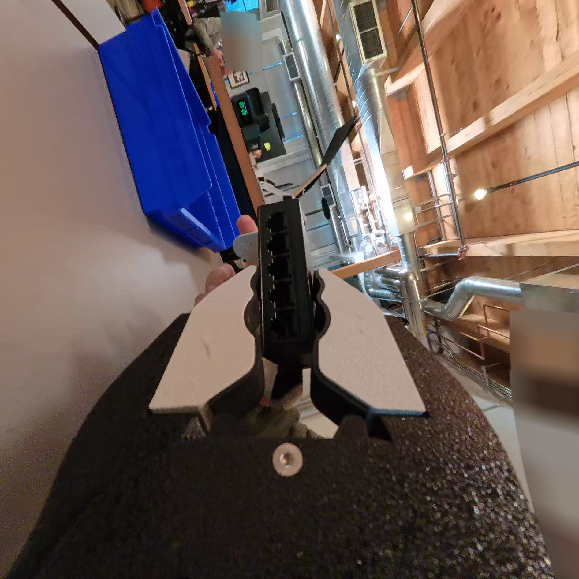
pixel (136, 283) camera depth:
27.0 cm
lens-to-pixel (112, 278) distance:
23.7 cm
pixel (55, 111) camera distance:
23.5 cm
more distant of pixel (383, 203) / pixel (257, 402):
Pixel (383, 203)
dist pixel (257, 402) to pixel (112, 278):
23.1 cm
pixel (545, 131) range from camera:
224.5 cm
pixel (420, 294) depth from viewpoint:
390.4 cm
